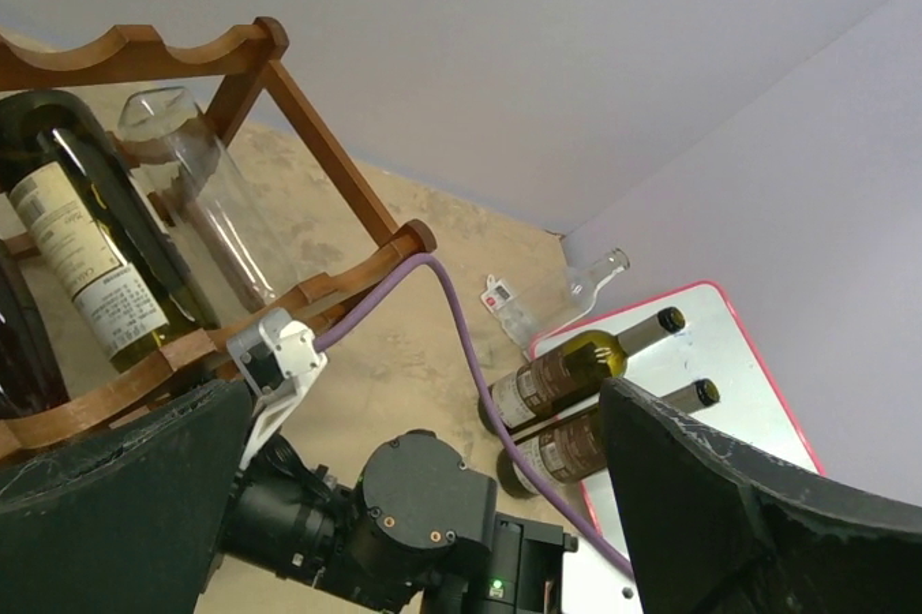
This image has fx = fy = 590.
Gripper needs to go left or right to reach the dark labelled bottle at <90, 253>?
left
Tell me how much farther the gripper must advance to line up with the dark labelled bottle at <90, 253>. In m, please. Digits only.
0.183
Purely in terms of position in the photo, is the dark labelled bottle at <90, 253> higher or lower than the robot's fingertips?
higher
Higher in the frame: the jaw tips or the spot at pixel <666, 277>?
the spot at pixel <666, 277>
